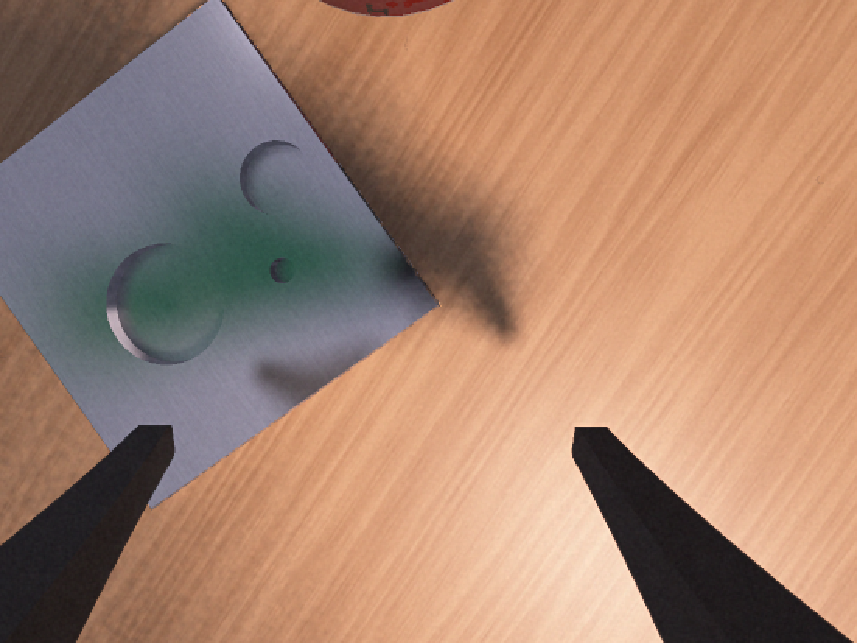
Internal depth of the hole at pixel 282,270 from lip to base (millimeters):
5 mm
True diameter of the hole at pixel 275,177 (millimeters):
18 mm
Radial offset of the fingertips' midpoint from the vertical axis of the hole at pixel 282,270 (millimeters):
42 mm
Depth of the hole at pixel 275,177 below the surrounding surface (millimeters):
4 mm
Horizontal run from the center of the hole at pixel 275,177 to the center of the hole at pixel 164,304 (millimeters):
43 mm
